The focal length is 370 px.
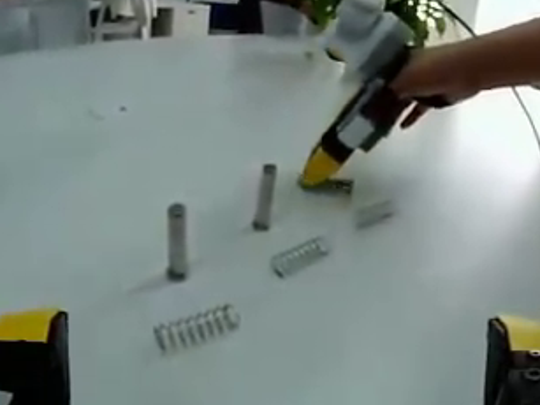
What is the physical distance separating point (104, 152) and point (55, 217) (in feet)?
0.438

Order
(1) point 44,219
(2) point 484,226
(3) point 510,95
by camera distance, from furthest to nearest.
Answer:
(3) point 510,95 > (2) point 484,226 > (1) point 44,219

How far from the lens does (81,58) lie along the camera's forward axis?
784 millimetres

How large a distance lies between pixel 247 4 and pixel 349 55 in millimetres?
1368

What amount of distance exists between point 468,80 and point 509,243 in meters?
0.176

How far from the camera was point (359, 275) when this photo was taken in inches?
11.03

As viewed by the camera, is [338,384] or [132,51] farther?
[132,51]

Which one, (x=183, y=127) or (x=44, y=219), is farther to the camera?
(x=183, y=127)

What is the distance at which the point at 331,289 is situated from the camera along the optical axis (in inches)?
10.40

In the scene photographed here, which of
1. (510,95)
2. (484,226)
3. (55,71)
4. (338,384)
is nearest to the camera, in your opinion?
(338,384)

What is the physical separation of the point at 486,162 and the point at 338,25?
360 mm

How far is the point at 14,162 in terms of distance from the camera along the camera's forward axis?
34.6cm

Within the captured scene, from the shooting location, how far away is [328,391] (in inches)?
7.54

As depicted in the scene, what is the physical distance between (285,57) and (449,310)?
3.073ft

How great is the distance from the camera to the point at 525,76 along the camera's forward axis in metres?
0.253

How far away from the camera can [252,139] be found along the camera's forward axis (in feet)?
1.567

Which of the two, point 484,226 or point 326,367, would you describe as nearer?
point 326,367

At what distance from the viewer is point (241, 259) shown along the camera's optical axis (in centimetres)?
28.3

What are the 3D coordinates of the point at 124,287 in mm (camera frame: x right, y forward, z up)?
(-100, 239, -61)

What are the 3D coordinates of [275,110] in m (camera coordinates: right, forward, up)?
(0.008, 0.595, 0.150)

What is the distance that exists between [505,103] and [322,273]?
102.9 cm

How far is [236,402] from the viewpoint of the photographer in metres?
0.181

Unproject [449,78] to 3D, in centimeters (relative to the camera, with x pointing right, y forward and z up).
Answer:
(15.6, 28.2, 10.4)
